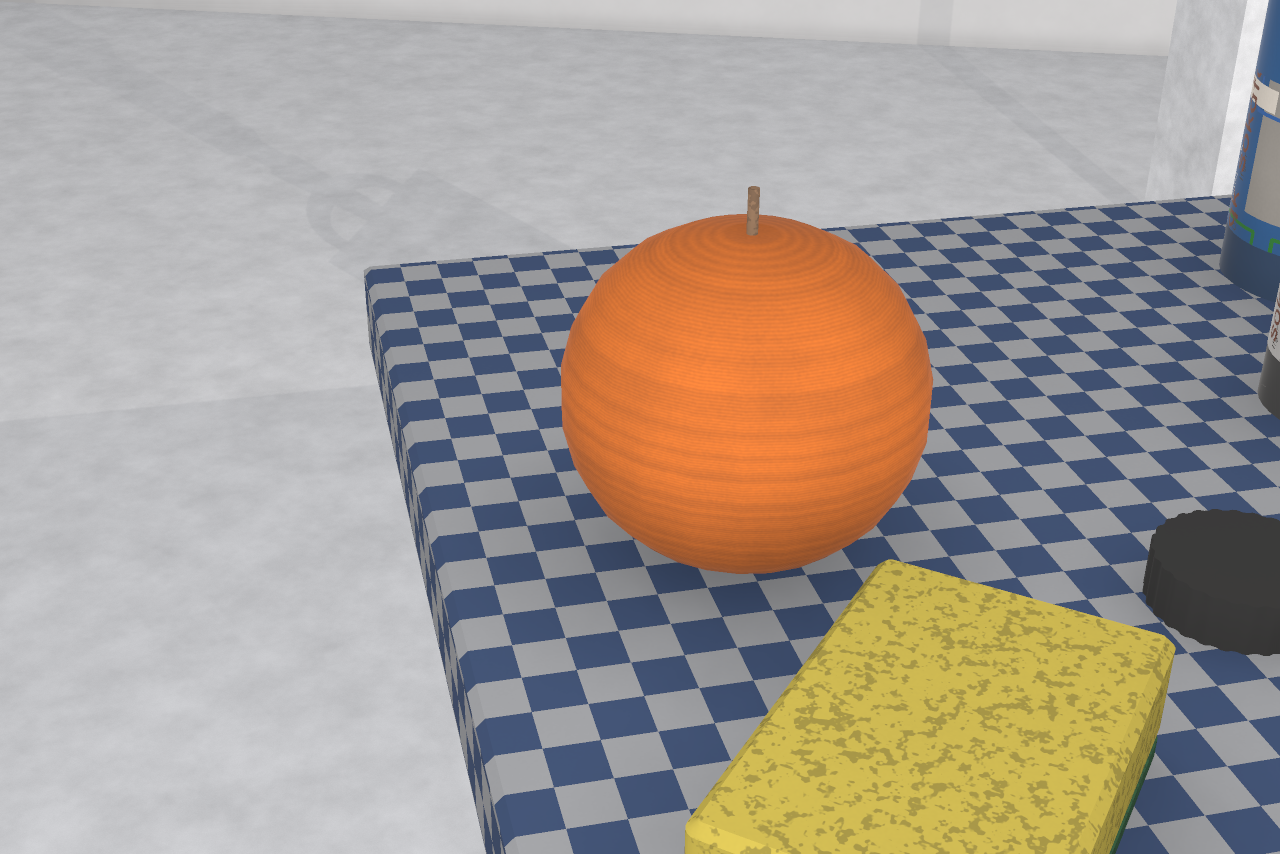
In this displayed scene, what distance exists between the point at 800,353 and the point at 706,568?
0.057 m

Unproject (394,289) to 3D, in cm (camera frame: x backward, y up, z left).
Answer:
(-51.4, 4.3, 7.6)

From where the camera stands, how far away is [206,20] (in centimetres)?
352.6

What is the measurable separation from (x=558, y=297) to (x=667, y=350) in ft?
0.586

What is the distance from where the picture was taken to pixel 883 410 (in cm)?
34.1

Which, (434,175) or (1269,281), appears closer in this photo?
(1269,281)

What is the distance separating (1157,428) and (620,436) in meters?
0.171

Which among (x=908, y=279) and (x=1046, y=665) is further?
(x=908, y=279)

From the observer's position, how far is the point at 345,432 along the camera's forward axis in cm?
193.9

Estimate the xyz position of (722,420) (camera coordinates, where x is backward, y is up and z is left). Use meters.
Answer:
(-0.332, 0.001, -0.016)

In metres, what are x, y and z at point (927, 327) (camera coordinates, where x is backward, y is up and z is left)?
(-0.494, 0.030, -0.085)

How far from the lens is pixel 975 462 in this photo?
0.423 m

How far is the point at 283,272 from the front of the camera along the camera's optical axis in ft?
7.709

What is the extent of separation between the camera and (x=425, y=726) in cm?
146.8

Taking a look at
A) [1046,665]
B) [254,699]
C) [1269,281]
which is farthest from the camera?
[254,699]

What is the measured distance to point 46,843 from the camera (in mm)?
1334

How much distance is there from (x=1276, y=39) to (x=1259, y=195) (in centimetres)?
4.7

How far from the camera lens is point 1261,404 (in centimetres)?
45.2

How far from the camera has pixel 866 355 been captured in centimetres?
33.8

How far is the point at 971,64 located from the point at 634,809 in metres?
3.157

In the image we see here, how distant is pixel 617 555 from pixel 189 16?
3.434 m

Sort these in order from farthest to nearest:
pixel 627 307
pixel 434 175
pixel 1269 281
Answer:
pixel 434 175, pixel 1269 281, pixel 627 307

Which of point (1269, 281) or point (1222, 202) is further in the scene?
point (1222, 202)
